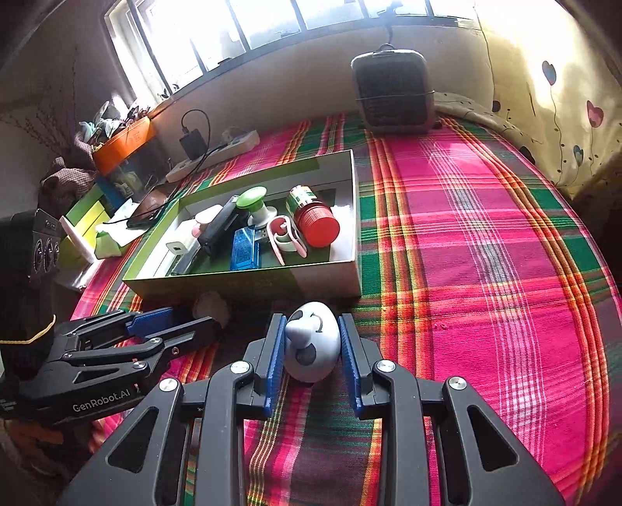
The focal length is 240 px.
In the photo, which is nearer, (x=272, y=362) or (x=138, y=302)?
(x=272, y=362)

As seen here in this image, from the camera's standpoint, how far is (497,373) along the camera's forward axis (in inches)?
3.51

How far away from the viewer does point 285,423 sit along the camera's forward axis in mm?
111

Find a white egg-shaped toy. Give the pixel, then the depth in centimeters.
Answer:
(311,346), 10.8 centimeters

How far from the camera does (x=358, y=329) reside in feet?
0.452

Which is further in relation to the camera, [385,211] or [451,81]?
[451,81]

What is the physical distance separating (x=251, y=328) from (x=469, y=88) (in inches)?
23.22

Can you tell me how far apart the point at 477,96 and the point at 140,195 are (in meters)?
0.908

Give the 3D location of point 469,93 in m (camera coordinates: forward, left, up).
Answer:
(0.334, -0.347, 0.362)

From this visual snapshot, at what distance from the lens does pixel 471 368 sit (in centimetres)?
9.8

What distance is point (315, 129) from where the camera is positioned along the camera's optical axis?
42.9cm

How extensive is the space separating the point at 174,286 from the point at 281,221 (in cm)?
11.0

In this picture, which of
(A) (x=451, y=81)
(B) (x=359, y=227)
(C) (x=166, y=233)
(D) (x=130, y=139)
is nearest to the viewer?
(B) (x=359, y=227)

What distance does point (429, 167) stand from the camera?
22.9 cm

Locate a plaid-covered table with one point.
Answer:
[486,241]

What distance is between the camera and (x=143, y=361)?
0.089 m

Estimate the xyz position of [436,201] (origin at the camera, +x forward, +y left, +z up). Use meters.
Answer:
(0.190, -0.115, 0.054)

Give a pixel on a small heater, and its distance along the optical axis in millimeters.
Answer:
[392, 93], 261 millimeters

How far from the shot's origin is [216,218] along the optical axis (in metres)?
0.225

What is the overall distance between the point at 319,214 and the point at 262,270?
6.1 centimetres
